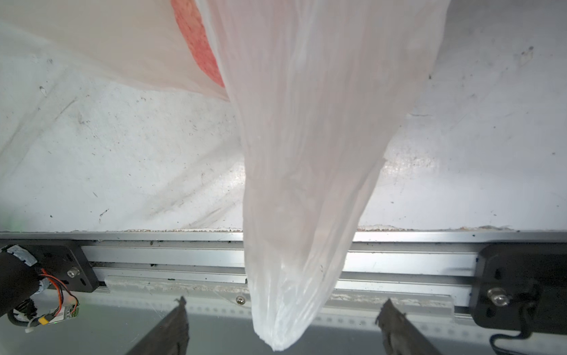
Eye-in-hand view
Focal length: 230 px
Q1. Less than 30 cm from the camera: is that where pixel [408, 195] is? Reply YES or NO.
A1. YES.

